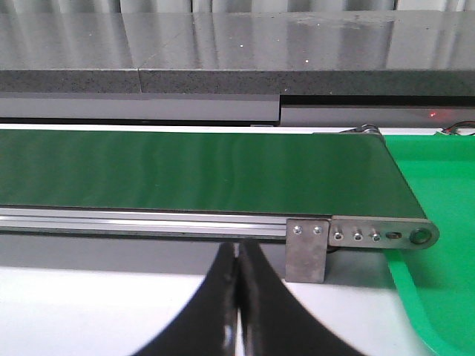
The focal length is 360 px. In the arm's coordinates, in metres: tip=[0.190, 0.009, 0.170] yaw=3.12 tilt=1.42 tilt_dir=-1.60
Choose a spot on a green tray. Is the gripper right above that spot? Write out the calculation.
Green tray: at (434, 279)
Spot straight below the gripper: below the image
Gap right in the image ≈ 0.166 m
Gap up in the image ≈ 0.145 m
Image right, in the arm's axes = (cos(yaw), sin(yaw)) = (cos(3.12), sin(3.12)) = (-1.000, 0.022)
Image up, in the arm's axes = (-sin(yaw), cos(yaw)) = (-0.022, -1.000)
Move = gap right * image right + gap up * image up = 0.166 * (-1.000, 0.022) + 0.145 * (-0.022, -1.000) = (-0.169, -0.141) m
New position = tip + move = (0.190, 0.009) + (-0.169, -0.141) = (0.021, -0.132) m
Length of the move = sqrt((-0.169)^2 + (-0.141)^2) = 0.220 m
Lined up (within 0.02 m)? 0.220 >= 0.02, so no
